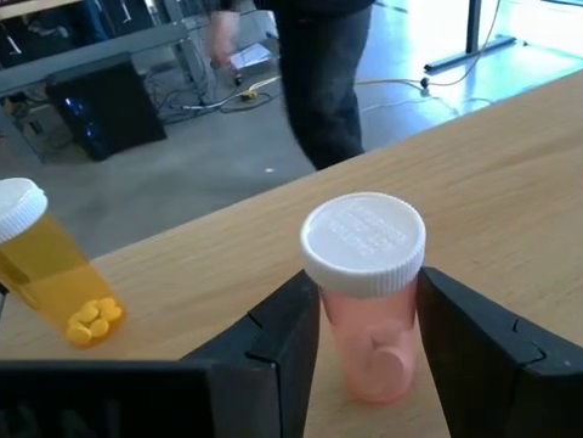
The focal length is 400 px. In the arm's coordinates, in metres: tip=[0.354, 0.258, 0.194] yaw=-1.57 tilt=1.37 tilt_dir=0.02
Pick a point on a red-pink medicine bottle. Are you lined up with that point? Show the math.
Red-pink medicine bottle: at (364, 230)
Where the gripper would land if it went straight down: (367, 291)
Offset right in the picture ≈ 0.001 m
Offset up in the picture ≈ -0.005 m, ignoring height (the point only appears above the landing spot because of the viewpoint)
Picture right, in the arm's axes = (cos(yaw), sin(yaw)) = (cos(-1.57), sin(-1.57)) = (0.001, -1.000)
Picture up, in the arm's axes = (-sin(yaw), cos(yaw)) = (1.000, 0.001)
Move = offset right × picture right + offset up × picture up = 0.001 × (0.001, -1.000) + (-0.005) × (1.000, 0.001) = (-0.005, -0.001) m
New position = tip + move = (0.354, 0.258) + (-0.005, -0.001) = (0.349, 0.257) m
Length of the move = √((-0.005)² + (-0.001)²) = 0.005 m
Lined up (within 0.02 m)? 0.005 < 0.02, so yes
